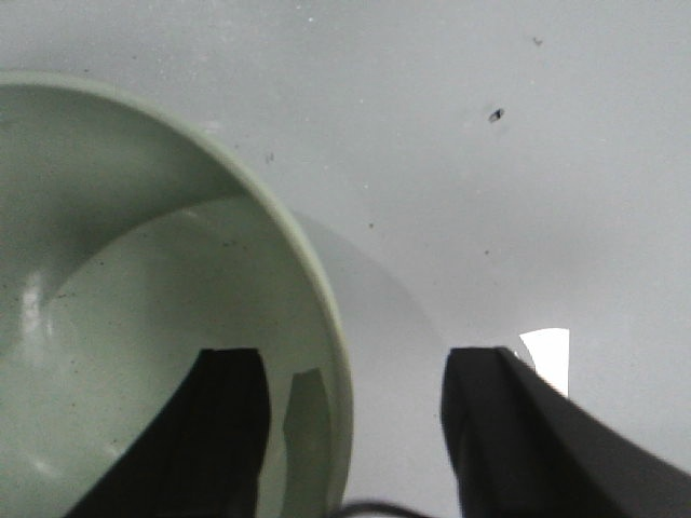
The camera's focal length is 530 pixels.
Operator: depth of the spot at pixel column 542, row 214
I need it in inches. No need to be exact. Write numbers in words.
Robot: Six inches.
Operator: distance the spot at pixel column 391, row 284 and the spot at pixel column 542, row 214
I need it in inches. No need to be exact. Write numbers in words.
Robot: Two inches.
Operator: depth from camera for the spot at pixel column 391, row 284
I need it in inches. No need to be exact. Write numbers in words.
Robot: Seven inches.
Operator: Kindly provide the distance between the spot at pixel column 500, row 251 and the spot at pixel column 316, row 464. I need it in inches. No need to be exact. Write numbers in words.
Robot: Three inches.
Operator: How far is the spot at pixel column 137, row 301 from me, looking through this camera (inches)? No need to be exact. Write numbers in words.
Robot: Seven inches.
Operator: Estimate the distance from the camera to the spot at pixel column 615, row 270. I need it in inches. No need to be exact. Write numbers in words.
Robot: Six inches.
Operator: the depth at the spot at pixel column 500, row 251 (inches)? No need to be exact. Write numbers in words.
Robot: Seven inches.
